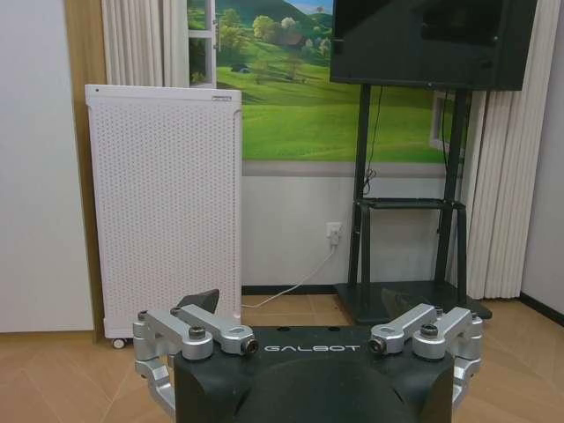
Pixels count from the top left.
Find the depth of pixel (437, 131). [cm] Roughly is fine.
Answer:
about 189 cm
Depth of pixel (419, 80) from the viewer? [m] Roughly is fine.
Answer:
about 1.59 m
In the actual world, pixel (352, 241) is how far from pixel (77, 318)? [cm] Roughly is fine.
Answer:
about 132 cm
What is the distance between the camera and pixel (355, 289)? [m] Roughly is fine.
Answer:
about 1.88 m
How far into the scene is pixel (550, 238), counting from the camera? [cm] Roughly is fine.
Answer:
about 179 cm
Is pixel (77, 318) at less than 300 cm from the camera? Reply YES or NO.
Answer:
YES
